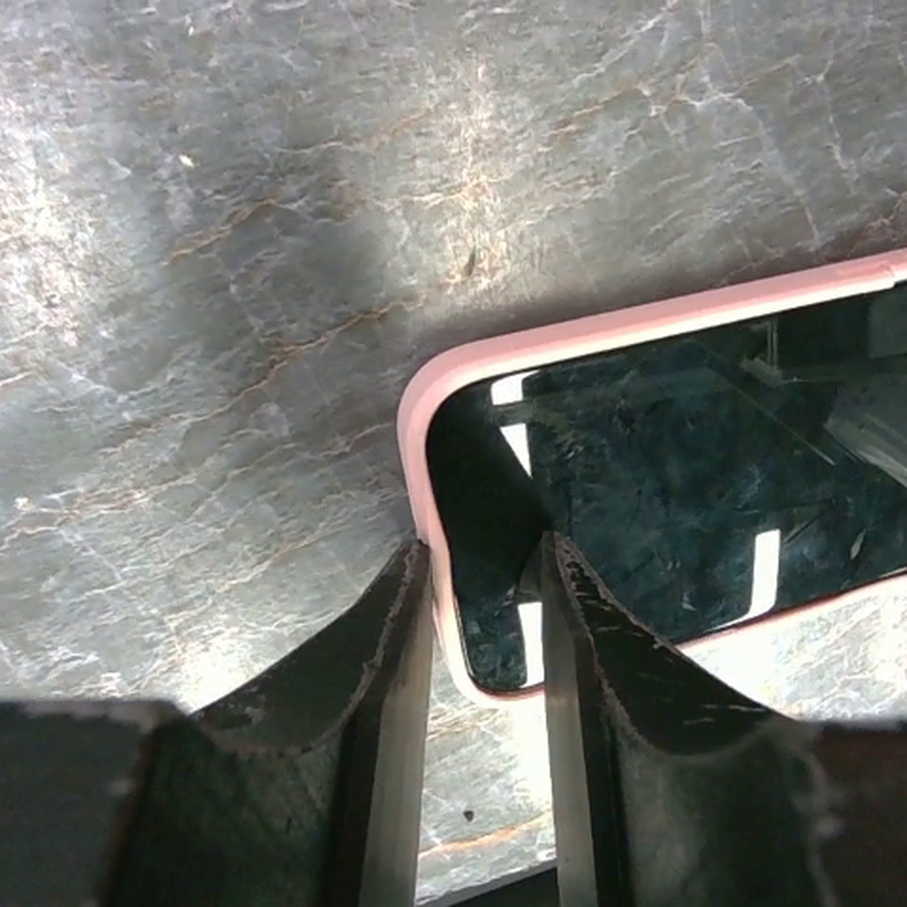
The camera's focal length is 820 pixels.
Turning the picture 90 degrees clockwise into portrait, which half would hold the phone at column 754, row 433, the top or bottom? Bottom.
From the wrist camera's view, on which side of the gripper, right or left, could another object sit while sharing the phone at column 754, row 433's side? Right.
